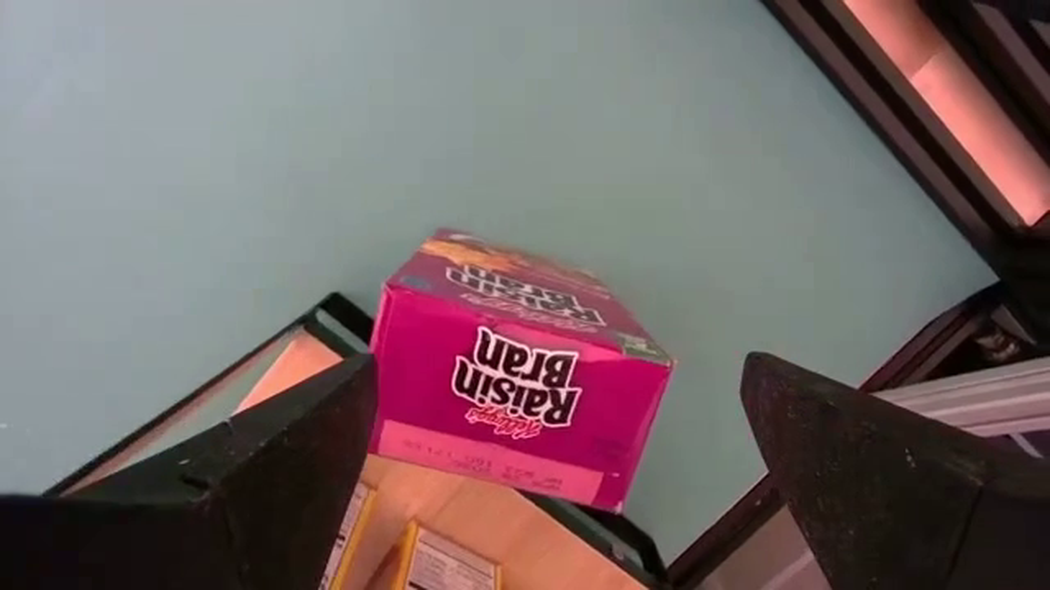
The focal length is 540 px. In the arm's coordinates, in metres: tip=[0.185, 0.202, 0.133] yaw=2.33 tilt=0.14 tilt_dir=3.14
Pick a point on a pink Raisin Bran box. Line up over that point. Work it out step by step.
Pink Raisin Bran box: pixel (522, 390)
Spot straight below the gripper: (561, 354)
Offset right in the image ≈ -0.010 m
Offset up in the image ≈ -0.009 m
Image right, in the arm's axes = (cos(yaw), sin(yaw)) = (cos(2.33), sin(2.33)) = (-0.688, 0.725)
Image up, in the arm's axes = (-sin(yaw), cos(yaw)) = (-0.725, -0.688)
Move = offset right × image right + offset up × image up = -0.010 × (-0.688, 0.725) + (-0.009) × (-0.725, -0.688) = (0.013, -0.001) m
New position = tip + move = (0.185, 0.202) + (0.013, -0.001) = (0.198, 0.201) m
Length of the move = √(0.013² + (-0.001)²) = 0.013 m
Lined up to begin with (within 0.02 m)? 0.013 < 0.02, so yes
